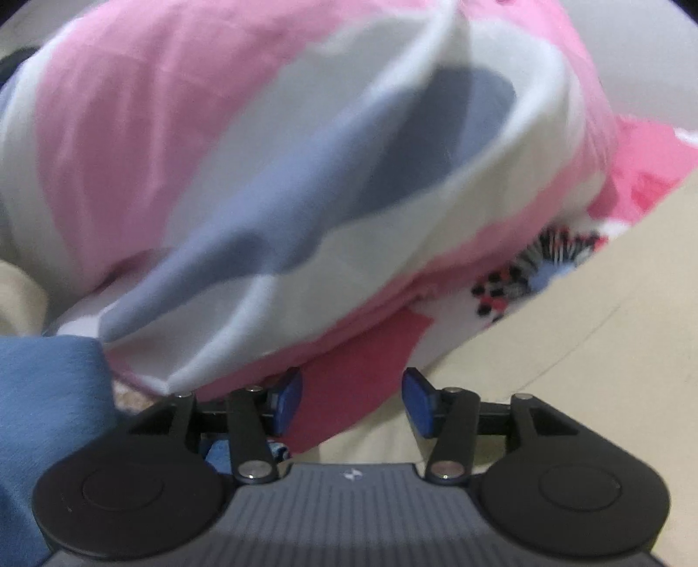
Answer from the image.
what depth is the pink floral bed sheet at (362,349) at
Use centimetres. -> ~19.4 centimetres
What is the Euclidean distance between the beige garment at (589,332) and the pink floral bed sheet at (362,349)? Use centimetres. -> ~13.2 centimetres
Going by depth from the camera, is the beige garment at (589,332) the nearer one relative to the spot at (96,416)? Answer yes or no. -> no
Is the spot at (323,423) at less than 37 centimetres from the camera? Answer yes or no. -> yes
